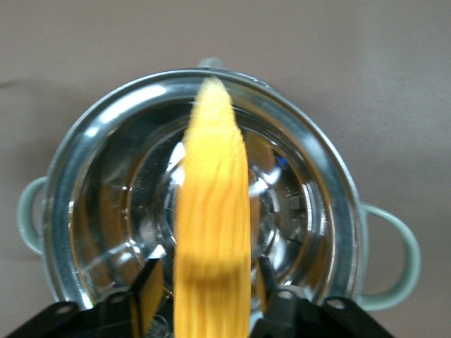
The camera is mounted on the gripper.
1. How far should you strafe to line up with the corn at (212,260) in cm?
It comes to 0.2 cm to the right.
2. Determine the vertical component, in the gripper camera image, of the corn at (212,260)'s offset from the gripper's pointing line. Use cm.
Target offset 0.5 cm up.
